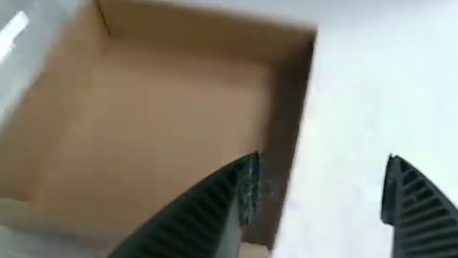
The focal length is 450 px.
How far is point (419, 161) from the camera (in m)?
0.297
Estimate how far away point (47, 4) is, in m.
0.351
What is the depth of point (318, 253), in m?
0.261
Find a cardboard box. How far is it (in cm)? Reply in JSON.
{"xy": [152, 93], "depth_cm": 31.2}
